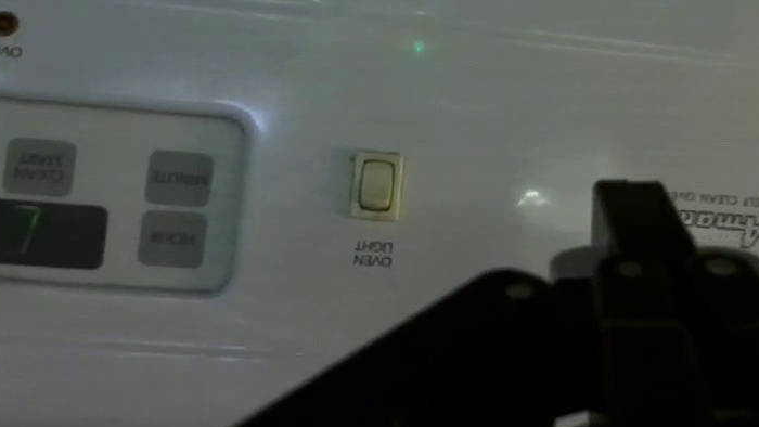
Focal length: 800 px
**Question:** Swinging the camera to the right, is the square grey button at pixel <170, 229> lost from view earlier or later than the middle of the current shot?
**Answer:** Earlier.

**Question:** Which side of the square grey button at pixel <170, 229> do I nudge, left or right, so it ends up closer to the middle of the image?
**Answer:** Left.

